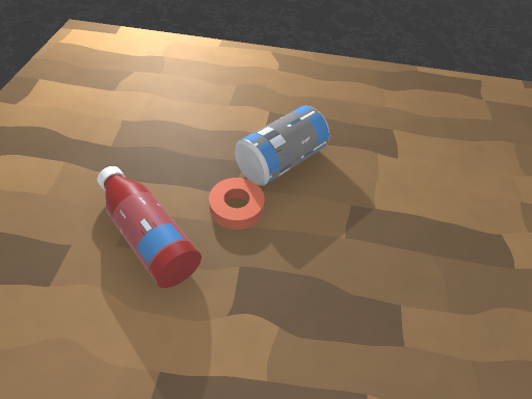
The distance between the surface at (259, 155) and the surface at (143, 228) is 16.2 centimetres.
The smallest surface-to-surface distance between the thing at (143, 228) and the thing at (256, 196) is 4.9 centimetres.
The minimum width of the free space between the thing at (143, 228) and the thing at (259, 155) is 12.1 centimetres.
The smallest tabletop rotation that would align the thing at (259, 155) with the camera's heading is 43 degrees.
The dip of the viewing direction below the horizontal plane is 50 degrees.
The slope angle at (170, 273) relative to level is 90 degrees.
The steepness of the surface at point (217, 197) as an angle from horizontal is 0 degrees.
